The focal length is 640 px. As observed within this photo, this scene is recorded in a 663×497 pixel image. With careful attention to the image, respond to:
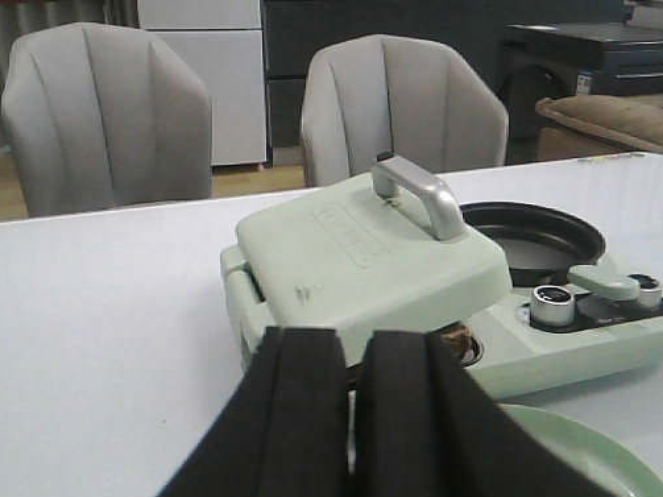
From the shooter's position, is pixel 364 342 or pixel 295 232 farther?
pixel 295 232

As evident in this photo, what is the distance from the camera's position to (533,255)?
2.074 feet

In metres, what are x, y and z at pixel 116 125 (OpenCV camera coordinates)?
(-0.556, -0.318, 1.695)

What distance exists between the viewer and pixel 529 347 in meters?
0.477

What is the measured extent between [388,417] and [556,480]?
0.091 ft

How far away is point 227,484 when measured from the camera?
7.4 centimetres

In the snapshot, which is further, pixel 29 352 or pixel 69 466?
pixel 29 352

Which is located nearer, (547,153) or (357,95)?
(357,95)

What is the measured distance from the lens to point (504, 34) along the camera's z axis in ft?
8.169

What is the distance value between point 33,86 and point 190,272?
105.4 centimetres

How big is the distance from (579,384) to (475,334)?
4.39 inches

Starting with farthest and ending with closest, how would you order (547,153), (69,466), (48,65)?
(547,153)
(48,65)
(69,466)

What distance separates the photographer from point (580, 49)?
2.082 metres

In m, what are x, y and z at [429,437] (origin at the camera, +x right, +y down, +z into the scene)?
(0.013, 0.026, 0.090)

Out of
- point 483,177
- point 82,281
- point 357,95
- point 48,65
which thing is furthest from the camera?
point 48,65

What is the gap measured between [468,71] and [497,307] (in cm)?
103.4

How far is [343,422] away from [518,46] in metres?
2.529

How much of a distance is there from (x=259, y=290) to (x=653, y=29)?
2.354m

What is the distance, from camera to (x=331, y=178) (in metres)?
1.394

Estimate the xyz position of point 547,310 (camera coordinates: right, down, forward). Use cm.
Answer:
(16.7, 4.8, 49.7)

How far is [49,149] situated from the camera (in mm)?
1568

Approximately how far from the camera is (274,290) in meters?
0.481

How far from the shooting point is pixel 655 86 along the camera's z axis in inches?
81.17
